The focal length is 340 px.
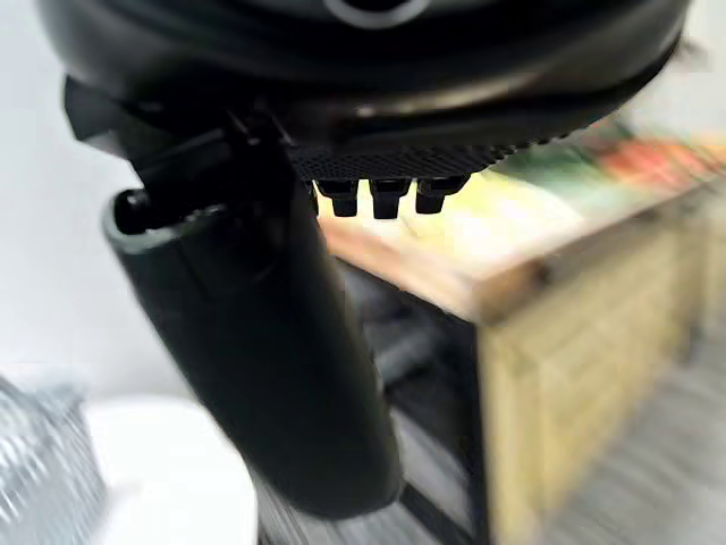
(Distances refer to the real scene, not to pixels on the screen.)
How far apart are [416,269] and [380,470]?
17.82 inches

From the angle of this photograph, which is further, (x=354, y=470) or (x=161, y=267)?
(x=354, y=470)

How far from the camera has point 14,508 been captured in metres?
0.324

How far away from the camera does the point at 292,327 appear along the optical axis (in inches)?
2.41

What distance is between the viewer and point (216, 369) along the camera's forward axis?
0.200 feet

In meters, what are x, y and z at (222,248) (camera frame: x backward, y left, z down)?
(-0.053, 0.021, -0.005)

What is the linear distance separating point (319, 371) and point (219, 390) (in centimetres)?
1.8

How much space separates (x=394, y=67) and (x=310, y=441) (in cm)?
7.1

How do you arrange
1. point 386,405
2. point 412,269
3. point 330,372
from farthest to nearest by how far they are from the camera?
point 412,269, point 386,405, point 330,372

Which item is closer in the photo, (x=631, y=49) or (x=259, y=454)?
(x=631, y=49)

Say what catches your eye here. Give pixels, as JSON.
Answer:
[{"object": "blurred crate", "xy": [532, 251]}]

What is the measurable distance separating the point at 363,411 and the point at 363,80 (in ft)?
0.215

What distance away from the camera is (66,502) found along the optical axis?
1.340 ft

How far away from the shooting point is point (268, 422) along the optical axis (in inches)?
2.69

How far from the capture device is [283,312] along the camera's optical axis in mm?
59

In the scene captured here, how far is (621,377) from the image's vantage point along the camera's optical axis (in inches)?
36.01

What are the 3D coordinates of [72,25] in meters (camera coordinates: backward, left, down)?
(-0.044, 0.038, -0.034)

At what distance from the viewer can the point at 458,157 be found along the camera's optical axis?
0.236 ft
